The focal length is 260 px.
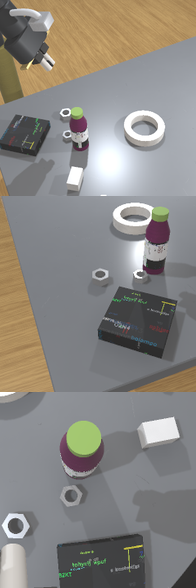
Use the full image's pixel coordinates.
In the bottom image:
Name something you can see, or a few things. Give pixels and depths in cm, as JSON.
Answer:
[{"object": "nut", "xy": [9, 528], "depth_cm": 32.7}, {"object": "box", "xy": [102, 577], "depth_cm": 31.9}, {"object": "block", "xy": [158, 432], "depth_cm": 33.8}, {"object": "bottle", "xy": [81, 446], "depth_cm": 22.1}]

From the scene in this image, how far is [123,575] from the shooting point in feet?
1.06

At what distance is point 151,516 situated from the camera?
35.9cm

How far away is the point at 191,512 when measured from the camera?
36.6 cm

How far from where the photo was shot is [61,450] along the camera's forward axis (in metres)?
0.26

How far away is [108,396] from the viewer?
1.194 feet

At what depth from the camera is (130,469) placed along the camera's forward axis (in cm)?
36.0
